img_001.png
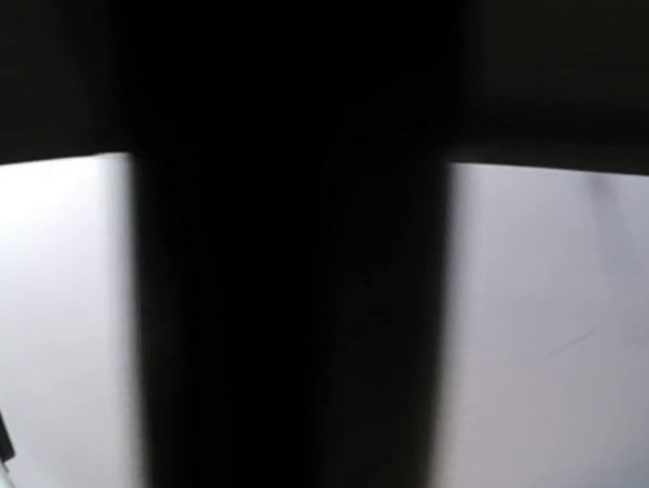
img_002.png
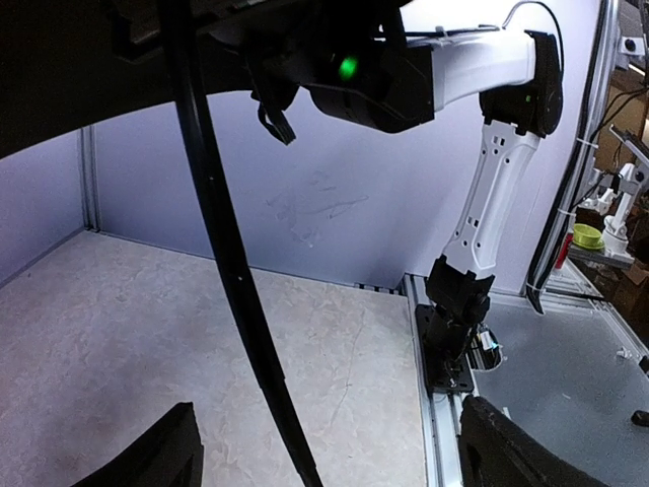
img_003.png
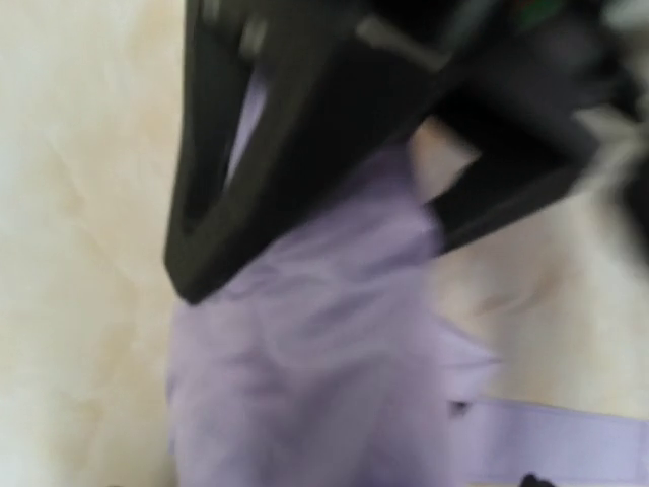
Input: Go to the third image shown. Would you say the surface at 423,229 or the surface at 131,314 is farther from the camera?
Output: the surface at 131,314
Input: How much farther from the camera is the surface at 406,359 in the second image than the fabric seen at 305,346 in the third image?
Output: 402 mm
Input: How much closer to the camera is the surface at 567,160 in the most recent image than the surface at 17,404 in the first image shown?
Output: 609 mm
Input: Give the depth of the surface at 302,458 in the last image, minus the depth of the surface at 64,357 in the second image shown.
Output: -285 mm
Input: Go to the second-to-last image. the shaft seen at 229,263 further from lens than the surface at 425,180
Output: nope
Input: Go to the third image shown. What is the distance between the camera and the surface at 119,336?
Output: around 129 mm
